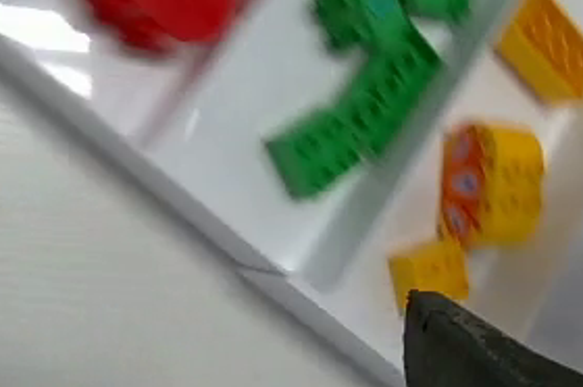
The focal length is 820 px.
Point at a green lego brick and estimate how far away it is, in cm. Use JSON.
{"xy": [313, 150], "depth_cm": 36.0}
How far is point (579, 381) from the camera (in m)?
0.099
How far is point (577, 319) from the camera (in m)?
0.479
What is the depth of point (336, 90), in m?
0.386
